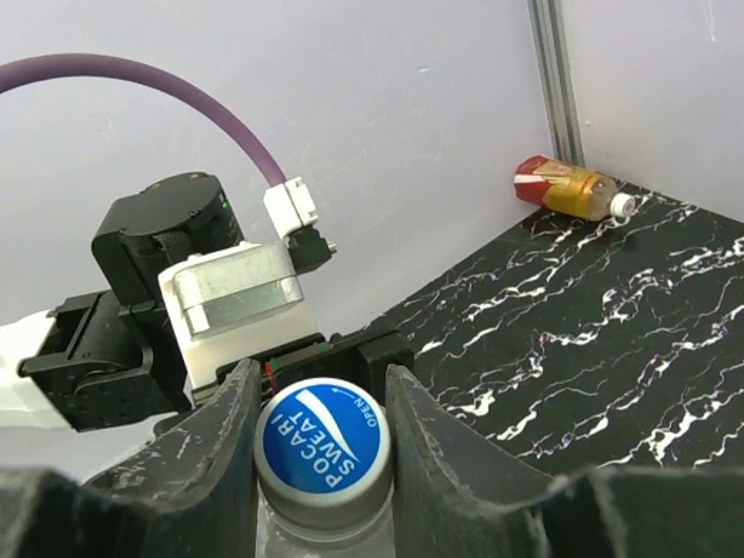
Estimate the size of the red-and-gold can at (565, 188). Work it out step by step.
Actual size ~ 18.6 cm
Edge pixels: (514, 173), (634, 210)
Size in the image = sqrt((634 - 514)**2 + (210 - 173)**2) = 126 px
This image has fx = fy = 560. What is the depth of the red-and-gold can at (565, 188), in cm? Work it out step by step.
Depth = focal length * actual size / size in the image = 560 * 18.6 / 126 = 82.7 cm
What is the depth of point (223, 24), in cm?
62.5
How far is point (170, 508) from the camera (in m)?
0.060
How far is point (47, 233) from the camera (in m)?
0.654
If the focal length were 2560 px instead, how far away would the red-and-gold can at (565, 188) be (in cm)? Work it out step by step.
Depth = focal length * actual size / size in the image = 2560 * 18.6 / 126 = 377.9 cm
